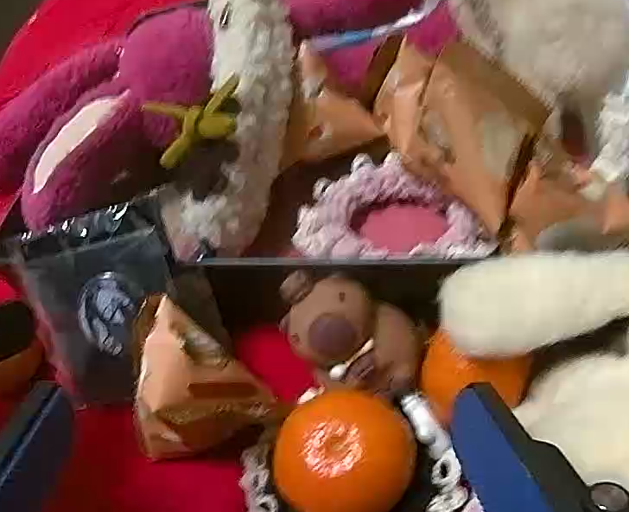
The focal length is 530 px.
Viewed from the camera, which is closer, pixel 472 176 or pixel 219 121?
pixel 472 176

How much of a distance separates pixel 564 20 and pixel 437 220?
0.090 meters

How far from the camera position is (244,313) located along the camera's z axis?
0.193 meters

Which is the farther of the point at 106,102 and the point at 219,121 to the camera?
the point at 106,102

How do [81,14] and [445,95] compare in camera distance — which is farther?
[81,14]

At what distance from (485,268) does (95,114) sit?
0.606ft

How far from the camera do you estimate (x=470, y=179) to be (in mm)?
155

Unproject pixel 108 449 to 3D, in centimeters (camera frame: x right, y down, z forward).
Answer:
(-7.6, 7.4, 18.2)

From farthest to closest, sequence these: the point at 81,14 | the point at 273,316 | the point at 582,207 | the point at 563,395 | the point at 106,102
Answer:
the point at 81,14
the point at 106,102
the point at 273,316
the point at 582,207
the point at 563,395

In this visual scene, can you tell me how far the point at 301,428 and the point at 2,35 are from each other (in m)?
1.652

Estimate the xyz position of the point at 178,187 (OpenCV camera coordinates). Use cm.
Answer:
(-5.2, -2.6, 19.8)

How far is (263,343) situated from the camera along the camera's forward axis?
19.3 cm

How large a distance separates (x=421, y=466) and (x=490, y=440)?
5.5cm

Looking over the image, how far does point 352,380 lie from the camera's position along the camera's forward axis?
15.2 cm

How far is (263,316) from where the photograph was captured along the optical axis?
19.2cm

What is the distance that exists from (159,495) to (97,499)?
0.088ft

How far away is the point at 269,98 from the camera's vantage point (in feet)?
0.635

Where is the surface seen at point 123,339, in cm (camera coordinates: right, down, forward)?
(-6.8, 3.1, 18.3)

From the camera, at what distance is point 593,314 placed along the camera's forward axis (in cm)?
12.0

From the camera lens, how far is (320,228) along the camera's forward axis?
7.77 inches

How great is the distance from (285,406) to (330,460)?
45 mm

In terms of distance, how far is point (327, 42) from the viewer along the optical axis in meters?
0.250

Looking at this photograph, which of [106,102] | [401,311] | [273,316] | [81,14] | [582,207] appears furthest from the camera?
[81,14]
